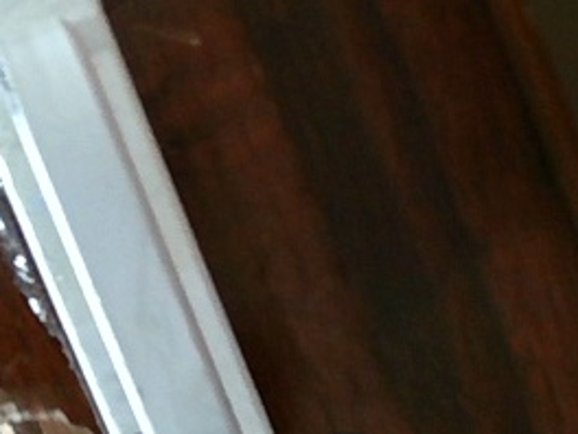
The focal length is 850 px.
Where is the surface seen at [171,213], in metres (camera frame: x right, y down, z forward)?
(-0.021, -0.001, 0.152)

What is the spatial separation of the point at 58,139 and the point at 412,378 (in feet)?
0.586

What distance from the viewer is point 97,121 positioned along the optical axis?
0.472ft

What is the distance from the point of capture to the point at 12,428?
18.2 centimetres

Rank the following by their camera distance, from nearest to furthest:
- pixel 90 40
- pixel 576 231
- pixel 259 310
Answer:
pixel 90 40, pixel 259 310, pixel 576 231

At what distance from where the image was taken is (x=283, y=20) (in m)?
0.266

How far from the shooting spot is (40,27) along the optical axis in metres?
0.145

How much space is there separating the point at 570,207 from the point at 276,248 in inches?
5.62

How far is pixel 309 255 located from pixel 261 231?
1.4cm

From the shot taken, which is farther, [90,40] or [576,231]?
[576,231]

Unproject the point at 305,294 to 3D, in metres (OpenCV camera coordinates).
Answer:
(0.004, 0.018, 0.203)

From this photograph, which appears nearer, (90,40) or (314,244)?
(90,40)

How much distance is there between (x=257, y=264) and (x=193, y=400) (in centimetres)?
5.3

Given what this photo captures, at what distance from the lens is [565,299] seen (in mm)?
302

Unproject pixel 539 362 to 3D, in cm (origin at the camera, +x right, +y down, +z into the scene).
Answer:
(8.8, 5.1, 30.1)

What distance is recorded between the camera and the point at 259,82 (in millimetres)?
191

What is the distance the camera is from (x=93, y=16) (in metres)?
0.149

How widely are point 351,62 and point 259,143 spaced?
3.62 inches

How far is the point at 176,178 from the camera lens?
206mm

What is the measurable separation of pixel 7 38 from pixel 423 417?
199 mm

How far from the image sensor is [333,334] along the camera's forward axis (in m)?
0.209

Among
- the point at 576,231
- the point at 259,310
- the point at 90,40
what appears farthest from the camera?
the point at 576,231
